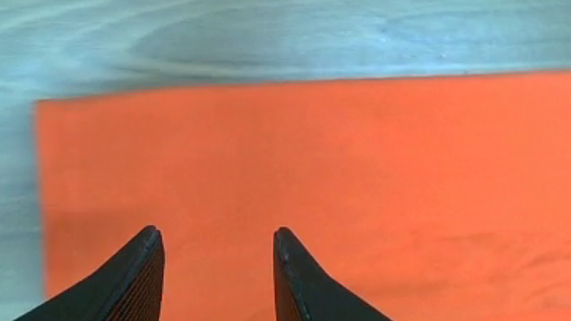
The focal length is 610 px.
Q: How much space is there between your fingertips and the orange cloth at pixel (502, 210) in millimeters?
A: about 153 millimetres
